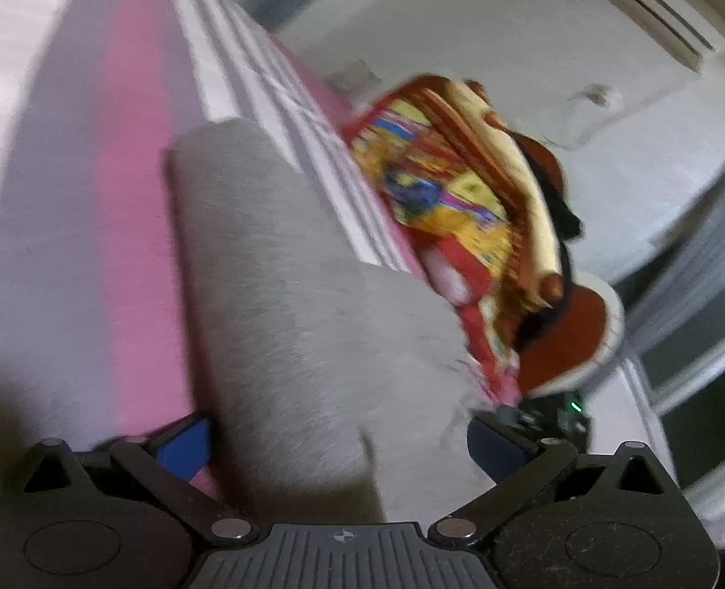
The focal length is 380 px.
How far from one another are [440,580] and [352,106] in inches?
67.88

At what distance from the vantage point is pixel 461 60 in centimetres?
146.3

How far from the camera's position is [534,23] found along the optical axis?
1.33 meters

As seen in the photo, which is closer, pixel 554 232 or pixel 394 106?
pixel 554 232

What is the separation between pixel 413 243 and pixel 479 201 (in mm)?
182

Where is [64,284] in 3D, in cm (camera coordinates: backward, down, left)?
(-8.5, -0.5, 8.5)

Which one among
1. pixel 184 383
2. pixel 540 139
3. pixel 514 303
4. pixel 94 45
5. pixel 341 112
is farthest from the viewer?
pixel 540 139

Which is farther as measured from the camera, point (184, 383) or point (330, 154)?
point (330, 154)

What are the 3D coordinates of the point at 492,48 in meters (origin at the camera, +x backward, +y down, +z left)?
(-1.410, -1.138, -0.597)

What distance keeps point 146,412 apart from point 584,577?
111 millimetres

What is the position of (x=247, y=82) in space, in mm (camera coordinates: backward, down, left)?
(-360, -235, 123)

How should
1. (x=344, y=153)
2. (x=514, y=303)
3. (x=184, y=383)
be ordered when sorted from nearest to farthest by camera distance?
(x=184, y=383) < (x=344, y=153) < (x=514, y=303)

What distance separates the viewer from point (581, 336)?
1.09 metres

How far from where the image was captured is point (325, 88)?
3.713 feet

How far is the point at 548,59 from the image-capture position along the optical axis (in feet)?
4.24

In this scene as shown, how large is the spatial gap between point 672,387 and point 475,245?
3.724ft

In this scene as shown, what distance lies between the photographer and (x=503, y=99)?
1358 millimetres

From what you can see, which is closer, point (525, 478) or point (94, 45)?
point (525, 478)

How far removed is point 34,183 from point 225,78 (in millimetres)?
270

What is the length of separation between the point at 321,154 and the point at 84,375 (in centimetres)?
45.5

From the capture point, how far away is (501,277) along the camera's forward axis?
80.2 centimetres

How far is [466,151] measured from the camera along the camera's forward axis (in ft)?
2.81

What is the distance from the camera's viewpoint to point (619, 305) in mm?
1071
